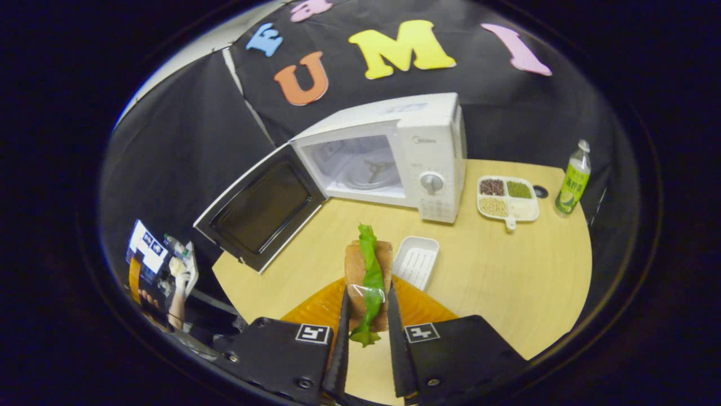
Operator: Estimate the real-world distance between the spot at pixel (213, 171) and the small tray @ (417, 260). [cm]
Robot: Somewhere around 130.6 cm.
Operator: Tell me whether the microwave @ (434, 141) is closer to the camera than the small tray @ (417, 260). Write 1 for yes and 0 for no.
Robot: 1
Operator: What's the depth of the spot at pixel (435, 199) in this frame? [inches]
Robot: Estimated at 12.8 in.
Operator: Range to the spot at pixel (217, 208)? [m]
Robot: Close to 0.323 m.
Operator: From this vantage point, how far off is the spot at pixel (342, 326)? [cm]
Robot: 7.7 cm.
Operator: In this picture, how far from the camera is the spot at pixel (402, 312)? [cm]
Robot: Approximately 8.9 cm.
